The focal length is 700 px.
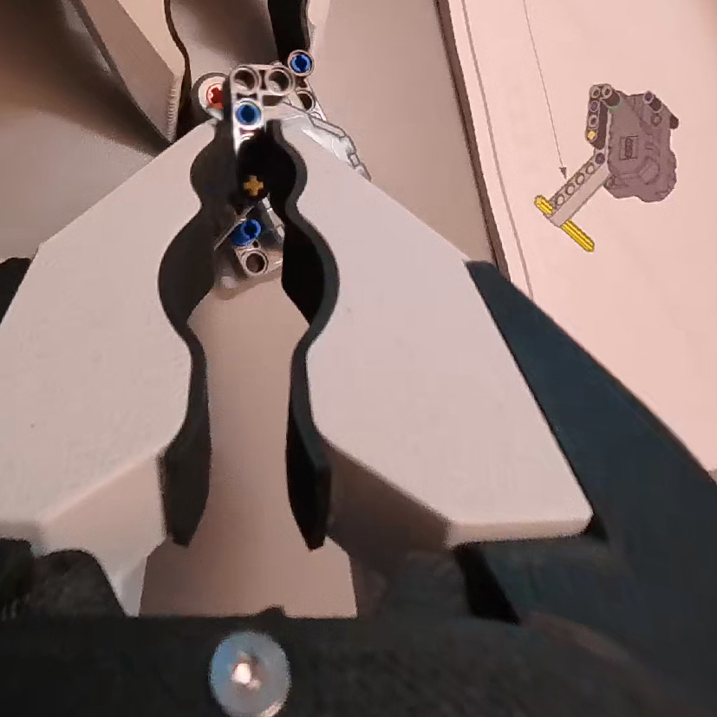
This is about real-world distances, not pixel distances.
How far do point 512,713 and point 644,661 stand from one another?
0.046 feet

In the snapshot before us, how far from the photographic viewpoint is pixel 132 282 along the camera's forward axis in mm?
87

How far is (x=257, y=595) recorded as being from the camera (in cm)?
18.8

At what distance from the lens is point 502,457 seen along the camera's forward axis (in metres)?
0.076

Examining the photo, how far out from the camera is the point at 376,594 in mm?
90

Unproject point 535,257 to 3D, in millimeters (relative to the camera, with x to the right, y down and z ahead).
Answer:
(51, -33, 220)

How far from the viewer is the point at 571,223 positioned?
226 mm

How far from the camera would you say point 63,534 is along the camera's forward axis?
0.065 m

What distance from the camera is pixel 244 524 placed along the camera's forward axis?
186mm

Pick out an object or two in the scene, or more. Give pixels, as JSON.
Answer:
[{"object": "black beam", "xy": [250, 168]}]

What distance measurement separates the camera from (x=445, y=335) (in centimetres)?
8.7

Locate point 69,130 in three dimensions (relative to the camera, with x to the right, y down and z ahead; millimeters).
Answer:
(-75, -58, 163)
